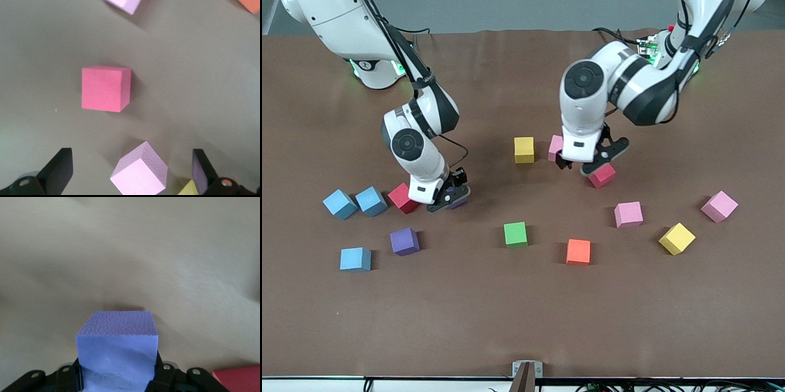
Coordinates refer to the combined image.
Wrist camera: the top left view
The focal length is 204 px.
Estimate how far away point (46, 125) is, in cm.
38.3
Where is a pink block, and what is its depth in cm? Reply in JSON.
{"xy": [139, 173], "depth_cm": 30.1}
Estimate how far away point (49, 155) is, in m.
0.39
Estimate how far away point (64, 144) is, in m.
0.38
